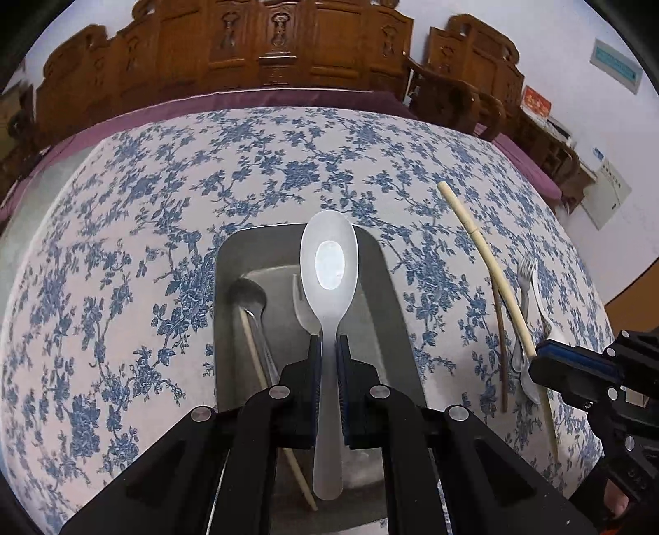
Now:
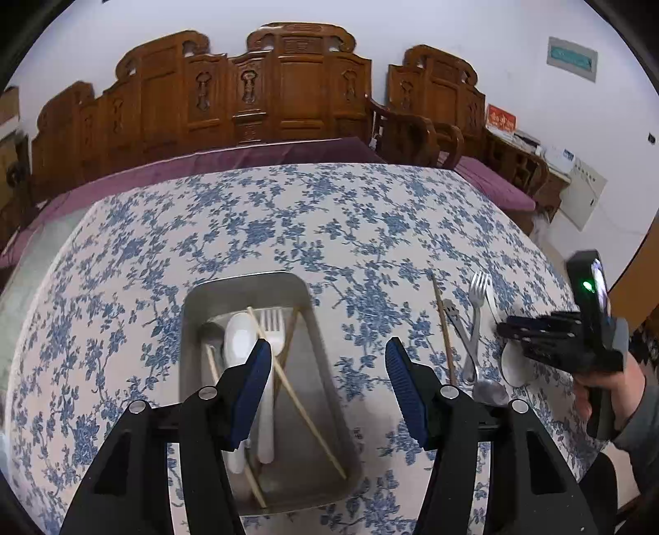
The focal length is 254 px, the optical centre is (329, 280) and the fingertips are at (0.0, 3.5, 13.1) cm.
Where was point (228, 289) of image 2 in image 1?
[270, 238]
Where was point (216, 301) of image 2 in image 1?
[253, 252]
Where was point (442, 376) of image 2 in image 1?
[495, 360]
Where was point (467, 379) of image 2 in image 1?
[516, 367]
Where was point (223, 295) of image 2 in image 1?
[262, 245]
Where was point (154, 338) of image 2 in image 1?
[169, 296]
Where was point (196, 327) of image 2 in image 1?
[228, 284]
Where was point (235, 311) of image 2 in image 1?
[275, 266]
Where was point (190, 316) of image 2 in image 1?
[222, 269]
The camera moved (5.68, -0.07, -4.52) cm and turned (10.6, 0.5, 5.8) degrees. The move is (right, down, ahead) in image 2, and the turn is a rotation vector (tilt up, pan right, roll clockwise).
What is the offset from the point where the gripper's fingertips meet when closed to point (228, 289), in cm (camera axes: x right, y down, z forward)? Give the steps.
Same point in image 1: (270, 238)
Lens distortion: too large to triangulate
Depth ≈ 24.4 cm
Right of the camera ≈ -10.2 cm
Down from the camera ≈ 1.0 cm
From the fingertips = (right, down, depth) − fingertips = (-10.2, 1.0, 24.4) − (0.0, 3.5, 13.1) = (-10.2, -2.5, 11.3) cm
Between the fingers? no
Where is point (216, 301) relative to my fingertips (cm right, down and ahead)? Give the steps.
Same point in image 1: (253, 252)
Lens distortion: too large to triangulate
Depth ≈ 24.6 cm
Right of the camera ≈ -11.8 cm
Down from the camera ≈ 2.2 cm
From the fingertips = (right, down, depth) − fingertips = (-11.8, 2.2, 24.6) − (0.0, 3.5, 13.1) = (-11.8, -1.3, 11.5) cm
Between the fingers? no
